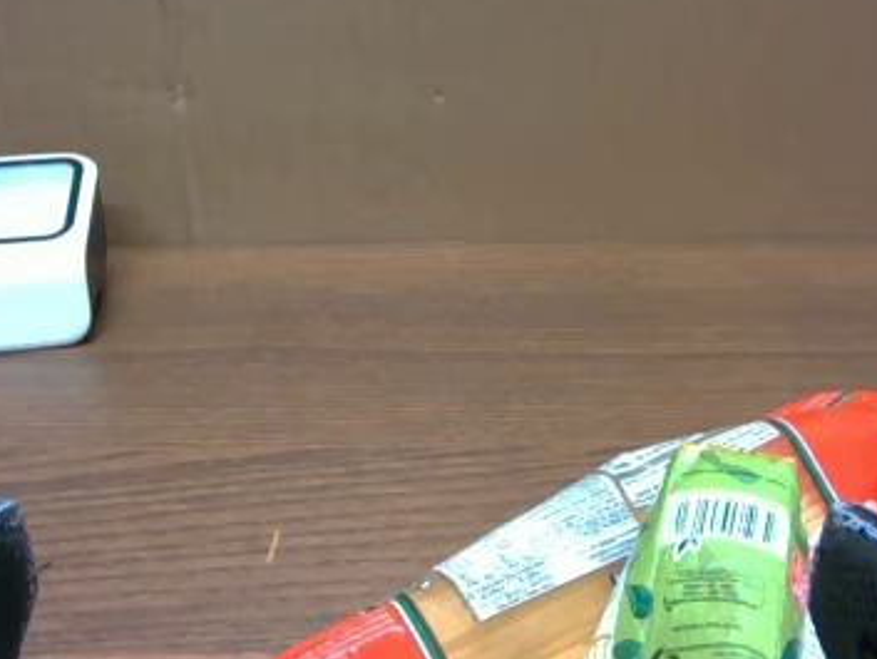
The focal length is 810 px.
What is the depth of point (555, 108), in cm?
60.8
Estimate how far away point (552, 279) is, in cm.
58.3
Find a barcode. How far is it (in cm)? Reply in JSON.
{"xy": [714, 516], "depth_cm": 23.8}
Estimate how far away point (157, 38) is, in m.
0.585
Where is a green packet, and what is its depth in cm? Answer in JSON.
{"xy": [714, 575], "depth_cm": 22.0}
